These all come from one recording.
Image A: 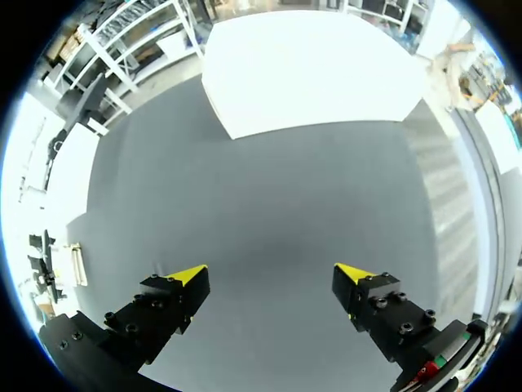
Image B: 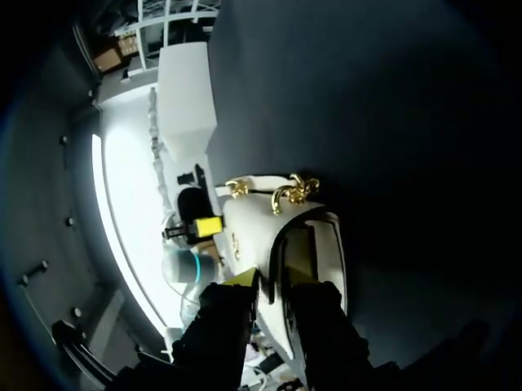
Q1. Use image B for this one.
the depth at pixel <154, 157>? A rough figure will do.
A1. 64 inches.

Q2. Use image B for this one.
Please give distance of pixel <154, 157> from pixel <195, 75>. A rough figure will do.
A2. 69 inches.

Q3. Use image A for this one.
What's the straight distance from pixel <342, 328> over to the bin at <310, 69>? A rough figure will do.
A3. 15 inches.

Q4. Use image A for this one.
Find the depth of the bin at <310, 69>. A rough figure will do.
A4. 7 inches.

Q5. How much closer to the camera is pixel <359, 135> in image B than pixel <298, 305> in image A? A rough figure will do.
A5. 5 inches.

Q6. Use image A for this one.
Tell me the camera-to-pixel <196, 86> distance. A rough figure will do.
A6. 14 inches.

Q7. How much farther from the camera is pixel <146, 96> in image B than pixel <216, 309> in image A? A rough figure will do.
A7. 73 inches.

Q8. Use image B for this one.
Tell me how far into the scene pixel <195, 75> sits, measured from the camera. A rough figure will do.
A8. 13 inches.

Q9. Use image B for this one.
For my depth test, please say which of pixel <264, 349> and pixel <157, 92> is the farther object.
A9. Pixel <264, 349>.

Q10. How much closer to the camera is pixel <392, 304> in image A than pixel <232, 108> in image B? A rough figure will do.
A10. 8 inches.

